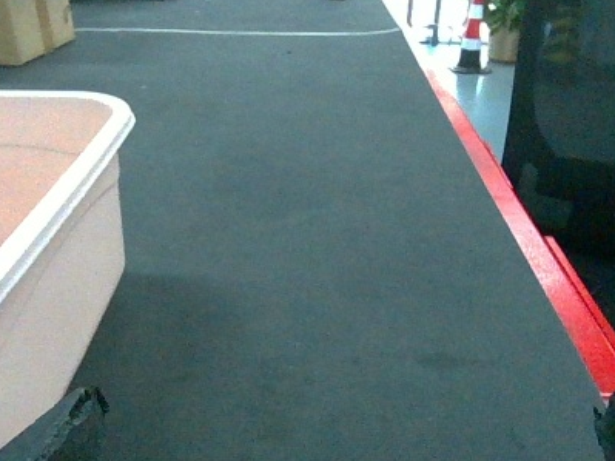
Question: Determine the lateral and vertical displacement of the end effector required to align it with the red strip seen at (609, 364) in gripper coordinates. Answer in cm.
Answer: The sideways and vertical offset from the gripper's axis to the red strip seen at (609, 364) is 21.1 cm right and 20.9 cm down.

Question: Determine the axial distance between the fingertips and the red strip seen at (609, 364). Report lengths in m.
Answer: I'd say 0.270 m.

